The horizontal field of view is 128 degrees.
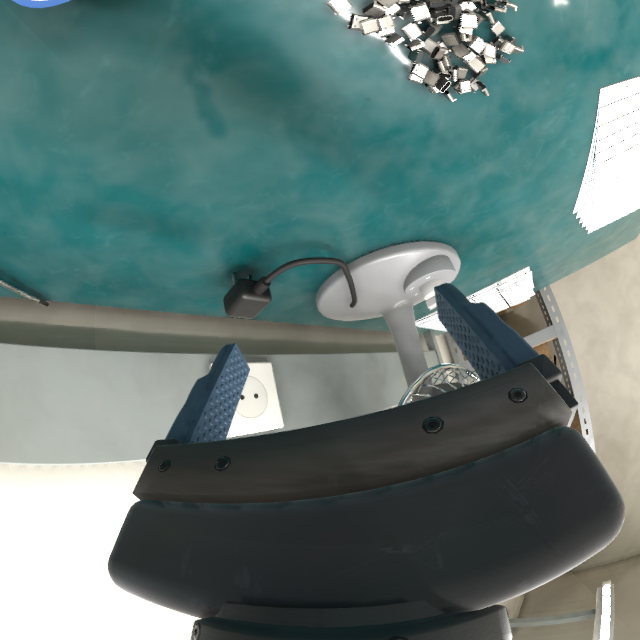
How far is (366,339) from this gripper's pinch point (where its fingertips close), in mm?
486

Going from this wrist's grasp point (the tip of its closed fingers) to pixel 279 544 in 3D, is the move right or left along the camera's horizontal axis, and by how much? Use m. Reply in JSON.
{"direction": "left", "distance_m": 0.016}

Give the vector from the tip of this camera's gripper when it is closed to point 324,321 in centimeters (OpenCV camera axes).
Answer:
(-0.1, -0.3, 33.7)

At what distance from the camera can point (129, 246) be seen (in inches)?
7.63

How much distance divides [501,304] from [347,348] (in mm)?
428

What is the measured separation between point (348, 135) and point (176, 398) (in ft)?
0.913

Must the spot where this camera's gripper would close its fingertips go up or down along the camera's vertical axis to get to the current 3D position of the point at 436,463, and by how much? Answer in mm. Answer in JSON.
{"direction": "down", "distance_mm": 21}

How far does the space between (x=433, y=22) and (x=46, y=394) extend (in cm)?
37.8

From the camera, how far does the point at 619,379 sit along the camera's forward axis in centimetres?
96.8

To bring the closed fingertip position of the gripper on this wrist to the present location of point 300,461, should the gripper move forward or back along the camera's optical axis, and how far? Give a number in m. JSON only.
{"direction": "back", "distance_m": 0.095}

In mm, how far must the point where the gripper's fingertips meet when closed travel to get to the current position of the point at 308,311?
277

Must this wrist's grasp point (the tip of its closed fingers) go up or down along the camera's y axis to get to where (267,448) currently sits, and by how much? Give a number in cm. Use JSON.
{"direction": "down", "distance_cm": 2.5}

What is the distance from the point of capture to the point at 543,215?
0.921ft

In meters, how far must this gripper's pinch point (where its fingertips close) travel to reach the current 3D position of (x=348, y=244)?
0.151

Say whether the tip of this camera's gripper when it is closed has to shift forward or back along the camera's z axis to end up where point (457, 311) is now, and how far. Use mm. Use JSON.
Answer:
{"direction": "back", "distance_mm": 40}

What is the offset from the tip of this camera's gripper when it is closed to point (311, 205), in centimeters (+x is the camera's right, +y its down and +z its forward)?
(-1.5, -9.6, 6.0)

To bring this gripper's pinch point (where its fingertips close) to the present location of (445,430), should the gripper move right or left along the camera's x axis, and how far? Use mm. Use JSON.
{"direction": "right", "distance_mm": 17}

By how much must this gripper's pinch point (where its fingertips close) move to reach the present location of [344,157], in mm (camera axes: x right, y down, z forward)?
(8, -115, 19)

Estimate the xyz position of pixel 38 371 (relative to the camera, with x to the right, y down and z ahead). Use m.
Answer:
(-0.255, 0.047, 0.167)

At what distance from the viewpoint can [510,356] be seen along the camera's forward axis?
77 mm
